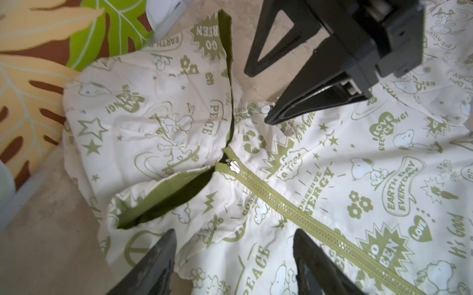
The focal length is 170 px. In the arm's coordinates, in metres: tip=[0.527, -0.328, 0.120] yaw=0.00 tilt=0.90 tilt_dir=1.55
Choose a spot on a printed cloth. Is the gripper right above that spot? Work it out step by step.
Printed cloth: at (360, 173)
Spot straight below the gripper: (233, 233)
Offset right in the image ~ 0.168 m
Offset up in the image ~ 0.064 m
Image right, in the arm's axes = (cos(yaw), sin(yaw)) = (cos(0.00), sin(0.00)) = (1.000, 0.000)
Image up, in the arm's axes = (-sin(yaw), cos(yaw)) = (0.000, 1.000)
Move = offset right * image right + offset up * image up = 0.168 * (1.000, 0.000) + 0.064 * (0.000, 1.000) = (0.168, 0.064) m
Goal = tip + move = (0.527, -0.328) + (0.168, 0.064) = (0.695, -0.264) m
Distance to move = sqrt(0.168**2 + 0.064**2) = 0.180 m
Lined up (within 0.02 m)? 0.180 >= 0.02, so no
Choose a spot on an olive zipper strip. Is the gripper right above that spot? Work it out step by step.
Olive zipper strip: at (317, 229)
Spot straight below the gripper: (233, 233)
Offset right in the image ~ 0.098 m
Offset up in the image ~ 0.001 m
Image right, in the arm's axes = (cos(yaw), sin(yaw)) = (cos(0.00), sin(0.00)) = (1.000, 0.000)
Image up, in the arm's axes = (-sin(yaw), cos(yaw)) = (0.000, 1.000)
Move = offset right * image right + offset up * image up = 0.098 * (1.000, 0.000) + 0.001 * (0.000, 1.000) = (0.098, 0.001) m
Goal = tip + move = (0.527, -0.328) + (0.098, 0.001) = (0.625, -0.327) m
Distance to move = sqrt(0.098**2 + 0.001**2) = 0.098 m
Lined up (within 0.02 m)? 0.098 >= 0.02, so no
